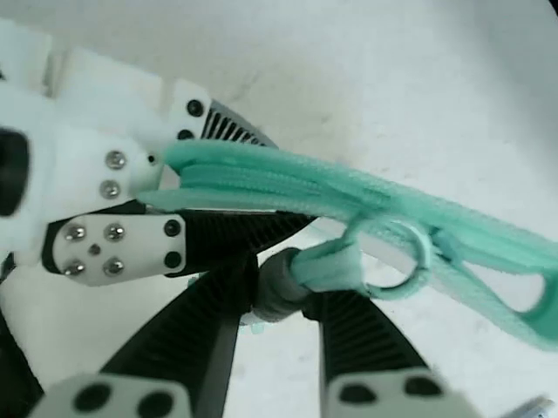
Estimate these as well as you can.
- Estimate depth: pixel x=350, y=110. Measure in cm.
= 31.6
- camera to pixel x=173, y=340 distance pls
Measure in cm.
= 9.3
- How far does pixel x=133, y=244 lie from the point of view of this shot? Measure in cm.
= 13.7
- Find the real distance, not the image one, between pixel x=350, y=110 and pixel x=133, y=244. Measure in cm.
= 22.6
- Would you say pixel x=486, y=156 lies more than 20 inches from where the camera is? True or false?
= false
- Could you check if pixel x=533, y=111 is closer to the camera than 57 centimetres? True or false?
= true
